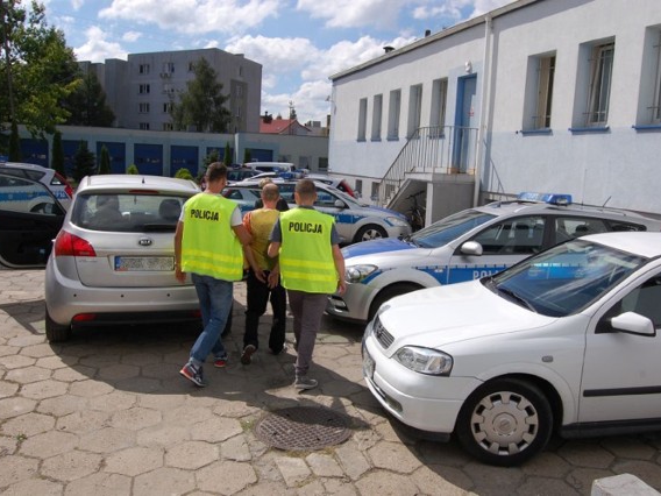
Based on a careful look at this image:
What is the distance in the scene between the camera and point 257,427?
13.8 feet

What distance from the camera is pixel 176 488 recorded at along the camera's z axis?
11.2ft

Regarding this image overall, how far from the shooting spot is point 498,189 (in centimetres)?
1296

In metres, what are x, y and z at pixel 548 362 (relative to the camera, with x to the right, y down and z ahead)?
(1.34, 0.71, 3.70)

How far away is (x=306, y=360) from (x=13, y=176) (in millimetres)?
4631

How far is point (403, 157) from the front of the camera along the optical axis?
17.2 m

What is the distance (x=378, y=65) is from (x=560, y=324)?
17.5 meters

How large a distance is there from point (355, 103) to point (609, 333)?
19268 mm

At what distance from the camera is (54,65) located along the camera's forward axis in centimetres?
2728

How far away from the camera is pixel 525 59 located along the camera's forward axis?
39.7 feet

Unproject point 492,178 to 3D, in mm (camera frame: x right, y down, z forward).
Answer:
(3550, -1514, 13146)

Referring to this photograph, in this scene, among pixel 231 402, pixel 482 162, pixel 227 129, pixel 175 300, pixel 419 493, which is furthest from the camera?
pixel 227 129

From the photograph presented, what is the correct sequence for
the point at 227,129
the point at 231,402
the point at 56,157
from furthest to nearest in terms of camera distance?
the point at 227,129, the point at 56,157, the point at 231,402

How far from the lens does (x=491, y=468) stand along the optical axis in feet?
12.3

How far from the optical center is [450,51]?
15126 millimetres

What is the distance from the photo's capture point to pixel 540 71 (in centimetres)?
1213

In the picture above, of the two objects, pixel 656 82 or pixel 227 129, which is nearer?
pixel 656 82

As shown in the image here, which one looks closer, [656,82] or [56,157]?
[656,82]

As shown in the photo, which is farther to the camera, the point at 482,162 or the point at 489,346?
the point at 482,162

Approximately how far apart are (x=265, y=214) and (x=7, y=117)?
25315 mm

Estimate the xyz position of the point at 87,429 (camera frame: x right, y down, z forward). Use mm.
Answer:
(-1642, 1225, 4130)

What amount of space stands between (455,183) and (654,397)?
1019 centimetres

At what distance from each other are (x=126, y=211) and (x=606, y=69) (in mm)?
8737
